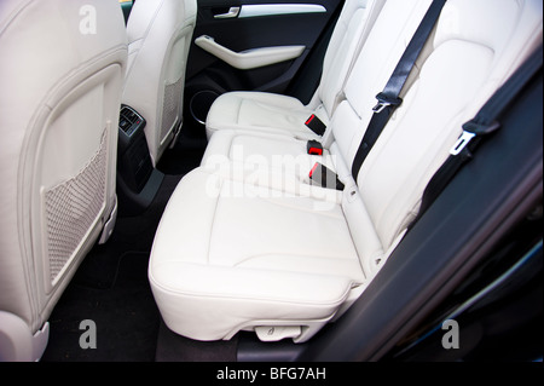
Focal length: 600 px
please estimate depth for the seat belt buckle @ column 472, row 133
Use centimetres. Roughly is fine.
99 cm
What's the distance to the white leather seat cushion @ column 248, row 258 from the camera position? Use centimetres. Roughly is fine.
120 cm
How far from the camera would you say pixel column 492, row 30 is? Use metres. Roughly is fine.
1.12 m
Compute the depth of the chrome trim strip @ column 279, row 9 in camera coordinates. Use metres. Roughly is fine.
2.26 m
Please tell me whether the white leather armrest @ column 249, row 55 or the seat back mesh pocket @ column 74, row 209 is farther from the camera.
the white leather armrest
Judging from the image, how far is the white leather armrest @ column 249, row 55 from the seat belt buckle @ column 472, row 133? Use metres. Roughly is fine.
1.43 m
